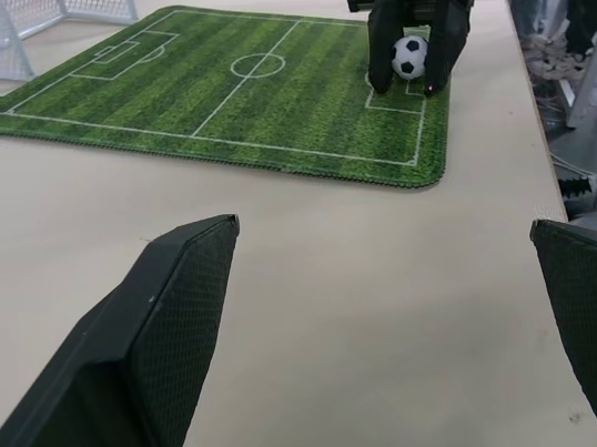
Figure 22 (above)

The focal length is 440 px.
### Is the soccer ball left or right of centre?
Right.

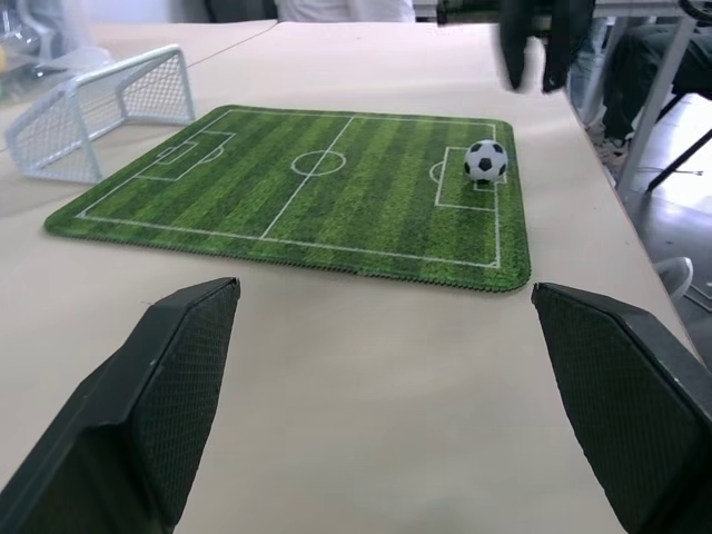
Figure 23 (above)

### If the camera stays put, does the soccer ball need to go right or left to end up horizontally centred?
Left.

